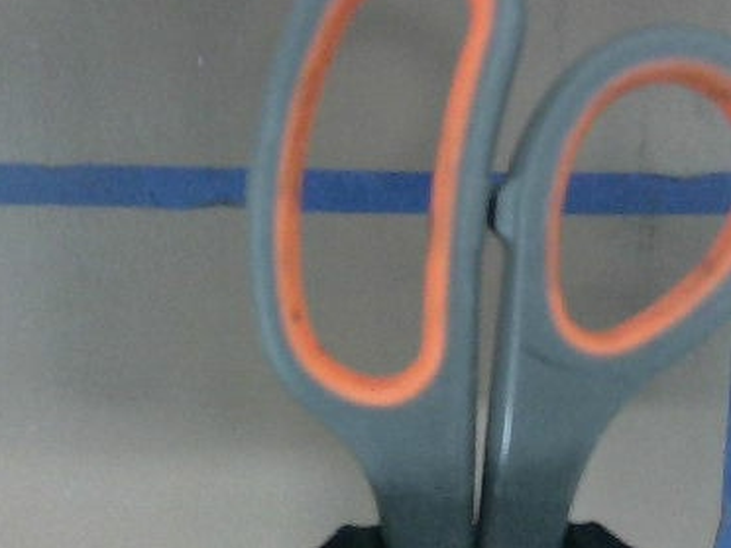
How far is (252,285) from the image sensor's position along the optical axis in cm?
22.0

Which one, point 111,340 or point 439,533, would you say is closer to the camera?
point 439,533

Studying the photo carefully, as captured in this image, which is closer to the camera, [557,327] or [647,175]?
[557,327]

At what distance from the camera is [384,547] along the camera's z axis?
131 millimetres

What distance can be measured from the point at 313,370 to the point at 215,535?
0.12 m

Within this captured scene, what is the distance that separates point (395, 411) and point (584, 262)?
0.335ft

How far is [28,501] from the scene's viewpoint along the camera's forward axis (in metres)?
0.23

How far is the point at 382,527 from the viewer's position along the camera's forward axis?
0.13m

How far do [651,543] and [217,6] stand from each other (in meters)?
0.17

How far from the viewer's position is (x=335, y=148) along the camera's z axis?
214 millimetres

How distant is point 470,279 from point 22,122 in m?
0.14

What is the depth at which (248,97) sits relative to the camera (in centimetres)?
21.4

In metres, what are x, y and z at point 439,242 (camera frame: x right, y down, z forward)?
(0.010, -0.004, 0.128)

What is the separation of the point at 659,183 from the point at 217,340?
4.35 inches

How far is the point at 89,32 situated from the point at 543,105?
0.12m

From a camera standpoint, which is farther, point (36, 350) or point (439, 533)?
point (36, 350)

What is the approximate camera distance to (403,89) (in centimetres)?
21.2

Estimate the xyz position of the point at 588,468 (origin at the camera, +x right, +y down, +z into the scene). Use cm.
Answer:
(5.5, 4.8, 22.1)

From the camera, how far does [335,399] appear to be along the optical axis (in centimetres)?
12.9

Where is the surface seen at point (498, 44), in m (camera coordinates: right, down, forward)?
(0.019, -0.033, 0.132)

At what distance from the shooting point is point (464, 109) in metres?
0.13
